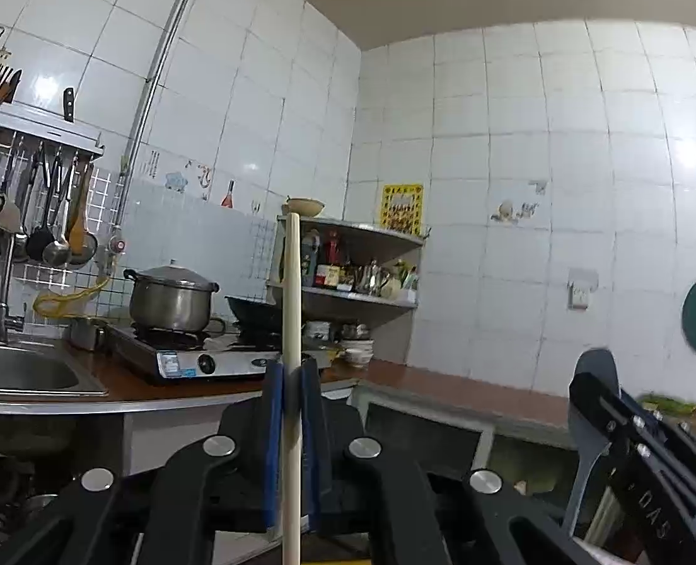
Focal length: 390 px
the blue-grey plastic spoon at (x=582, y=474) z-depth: 0.150 meters
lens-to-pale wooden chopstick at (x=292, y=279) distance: 0.151 meters
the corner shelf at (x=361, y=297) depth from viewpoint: 1.747 meters
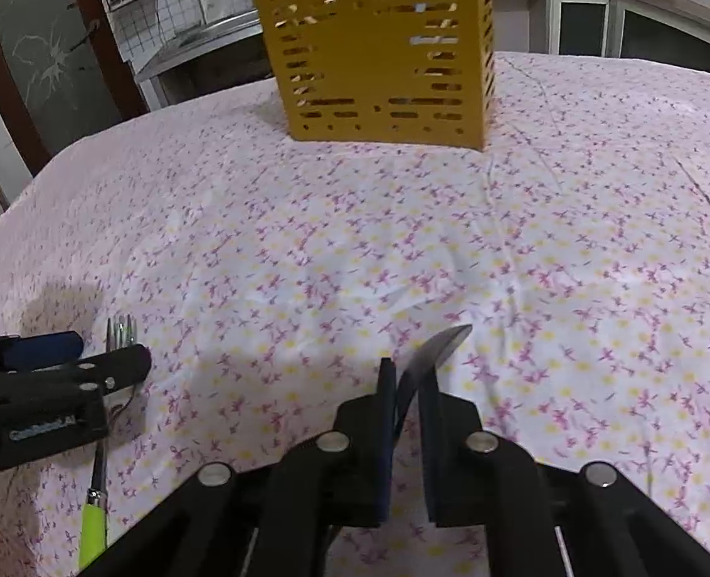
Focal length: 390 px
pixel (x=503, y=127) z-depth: 0.242 meters
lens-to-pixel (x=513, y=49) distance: 1.020 meters
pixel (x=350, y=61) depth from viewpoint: 0.222 meters
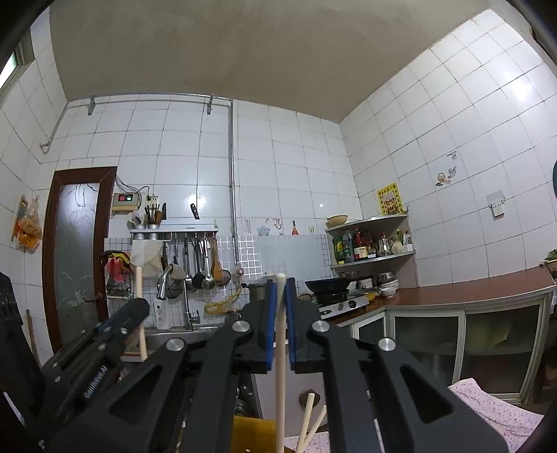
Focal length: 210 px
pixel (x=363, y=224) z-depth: 1.697 meters
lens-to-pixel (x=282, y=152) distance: 1.874 meters
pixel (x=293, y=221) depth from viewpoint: 1.742 meters
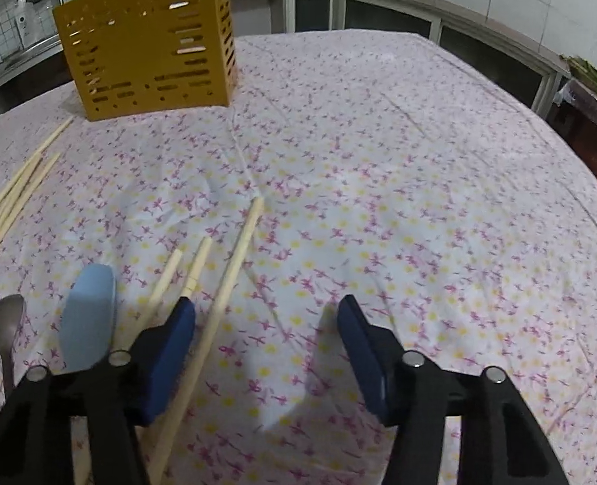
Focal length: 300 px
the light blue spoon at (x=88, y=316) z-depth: 0.113 meters
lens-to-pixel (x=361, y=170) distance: 0.185 meters
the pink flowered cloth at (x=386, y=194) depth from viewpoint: 0.173 meters
